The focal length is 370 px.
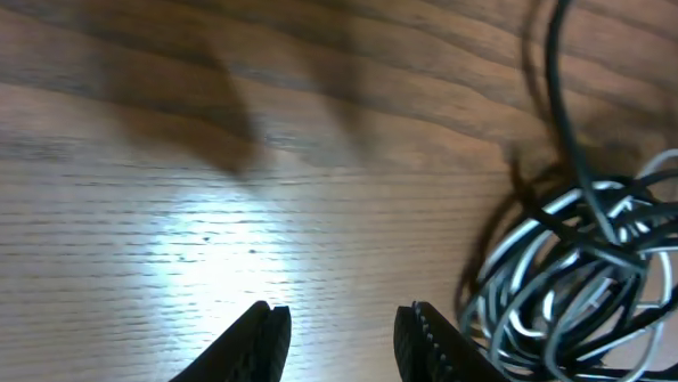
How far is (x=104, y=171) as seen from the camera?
0.10 meters

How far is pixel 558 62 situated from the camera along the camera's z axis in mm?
138

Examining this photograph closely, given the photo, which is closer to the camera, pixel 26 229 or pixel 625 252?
pixel 26 229

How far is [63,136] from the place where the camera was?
98 millimetres

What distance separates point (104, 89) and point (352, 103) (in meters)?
0.07

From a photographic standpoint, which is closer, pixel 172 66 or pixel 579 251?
pixel 172 66

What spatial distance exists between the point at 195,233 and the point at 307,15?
0.07m

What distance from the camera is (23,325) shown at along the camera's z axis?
115mm

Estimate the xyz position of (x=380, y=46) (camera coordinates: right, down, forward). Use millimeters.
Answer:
(13, -45, 114)

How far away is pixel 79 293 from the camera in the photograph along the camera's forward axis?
11.6 centimetres

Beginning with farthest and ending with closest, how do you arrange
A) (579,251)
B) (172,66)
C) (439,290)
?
(439,290) → (579,251) → (172,66)

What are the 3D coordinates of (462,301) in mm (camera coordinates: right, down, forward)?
(59, 53, 176)

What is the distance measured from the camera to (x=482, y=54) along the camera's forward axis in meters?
0.13

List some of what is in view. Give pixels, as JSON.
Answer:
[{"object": "cables", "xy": [591, 270]}]

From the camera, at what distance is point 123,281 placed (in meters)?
0.12

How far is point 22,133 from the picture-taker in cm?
9.5

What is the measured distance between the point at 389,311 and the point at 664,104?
156 millimetres

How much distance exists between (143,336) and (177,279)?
0.086 feet
